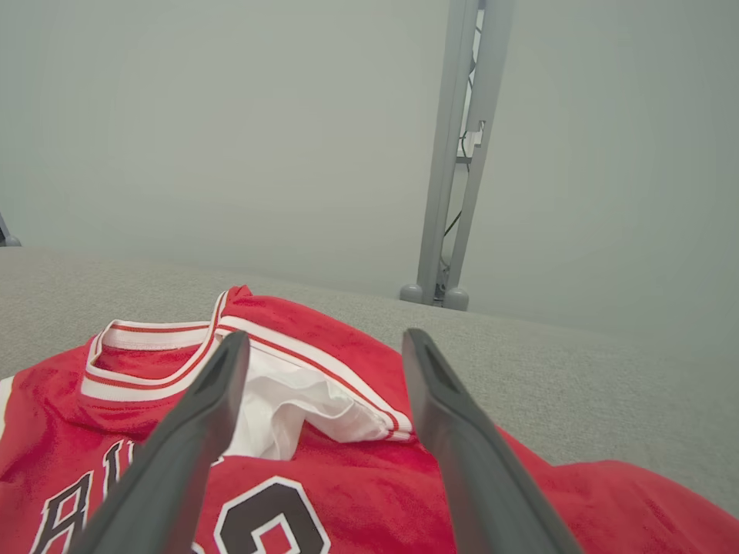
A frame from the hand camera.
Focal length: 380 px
When you look at this picture and think about how far things are from the camera, which would you say is nearer, pixel <215, 31> or pixel <449, 396>? Reply in plain English.
The nearer one is pixel <449, 396>.
From the camera, how far is pixel <216, 111>? Reply in plain English.
That's 56.1 cm.
Check whether pixel <586, 108> lies at a greater depth than pixel <71, 465>.
Yes
